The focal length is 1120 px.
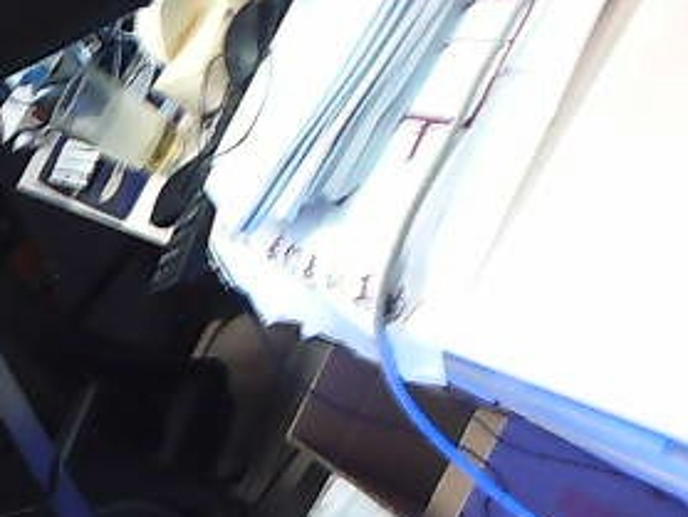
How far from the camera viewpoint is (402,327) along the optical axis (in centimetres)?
71.1

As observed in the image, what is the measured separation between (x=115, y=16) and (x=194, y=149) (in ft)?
3.002

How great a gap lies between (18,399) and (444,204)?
32.8 cm

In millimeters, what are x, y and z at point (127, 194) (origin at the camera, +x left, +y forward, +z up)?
(274, 1408, 82)

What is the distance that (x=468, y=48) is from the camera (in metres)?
0.745

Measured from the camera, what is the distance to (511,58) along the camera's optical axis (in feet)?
2.304

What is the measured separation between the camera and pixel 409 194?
2.397ft

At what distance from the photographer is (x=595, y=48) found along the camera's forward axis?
26.58 inches

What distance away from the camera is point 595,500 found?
129.4cm

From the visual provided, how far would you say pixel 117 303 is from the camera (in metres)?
2.106

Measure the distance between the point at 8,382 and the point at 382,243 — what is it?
0.326 metres

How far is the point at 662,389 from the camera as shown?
19.84 inches

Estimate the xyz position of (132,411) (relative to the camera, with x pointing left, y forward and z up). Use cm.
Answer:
(36.9, 193.4, -26.8)

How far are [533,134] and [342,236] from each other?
167 mm

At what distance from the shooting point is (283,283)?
33.64 inches

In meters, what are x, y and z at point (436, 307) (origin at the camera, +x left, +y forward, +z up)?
(-0.056, 0.686, -0.030)

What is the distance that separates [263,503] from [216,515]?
99mm

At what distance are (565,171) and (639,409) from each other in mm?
177
